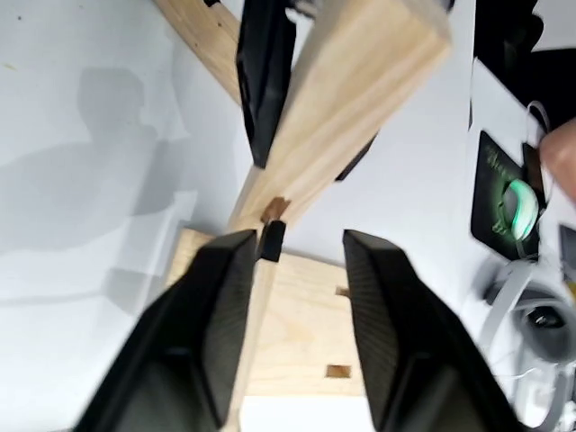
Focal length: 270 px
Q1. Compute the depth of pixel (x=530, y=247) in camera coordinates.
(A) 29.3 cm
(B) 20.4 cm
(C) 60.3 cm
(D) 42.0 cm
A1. C

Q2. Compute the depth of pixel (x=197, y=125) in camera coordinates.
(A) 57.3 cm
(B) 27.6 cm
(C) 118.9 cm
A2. B

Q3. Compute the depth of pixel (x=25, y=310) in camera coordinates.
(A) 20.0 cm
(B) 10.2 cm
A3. A

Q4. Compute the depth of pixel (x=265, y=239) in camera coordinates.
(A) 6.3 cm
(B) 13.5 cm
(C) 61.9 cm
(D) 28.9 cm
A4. B

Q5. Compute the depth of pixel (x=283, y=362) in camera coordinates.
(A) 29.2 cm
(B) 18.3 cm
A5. A

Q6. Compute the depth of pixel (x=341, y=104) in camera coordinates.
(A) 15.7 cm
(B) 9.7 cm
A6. B

